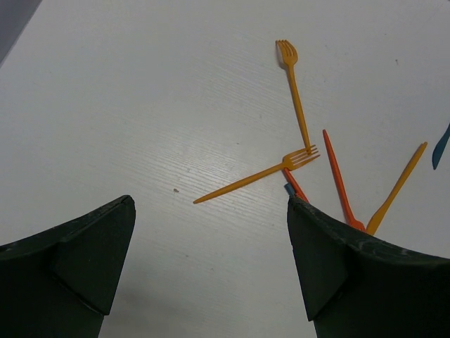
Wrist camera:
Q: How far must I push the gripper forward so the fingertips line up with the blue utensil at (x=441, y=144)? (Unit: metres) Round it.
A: 0.22 m
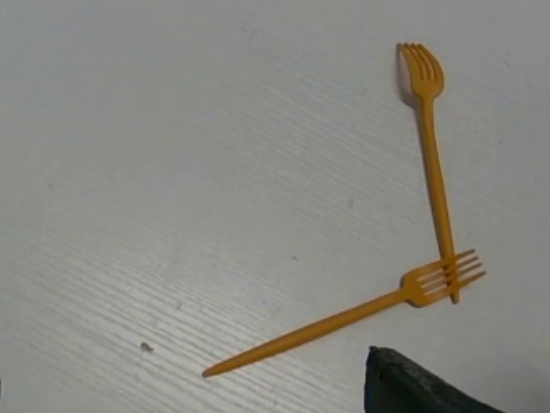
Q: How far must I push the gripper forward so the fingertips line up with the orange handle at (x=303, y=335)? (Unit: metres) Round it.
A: 0.14 m
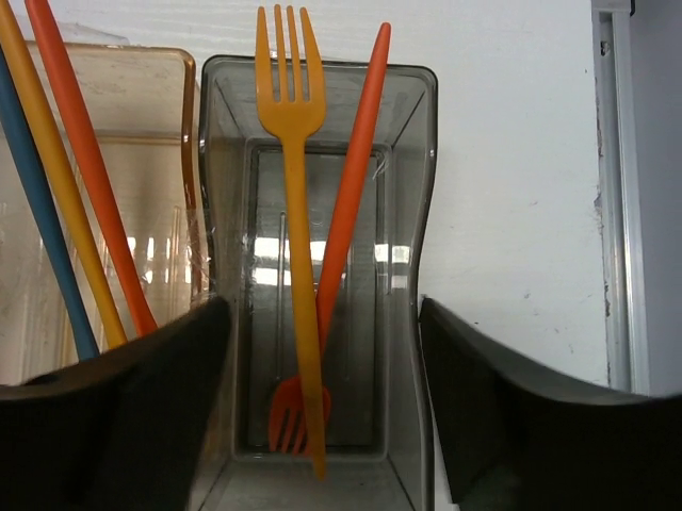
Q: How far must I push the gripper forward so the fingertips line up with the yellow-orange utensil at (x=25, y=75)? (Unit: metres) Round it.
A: 0.05 m
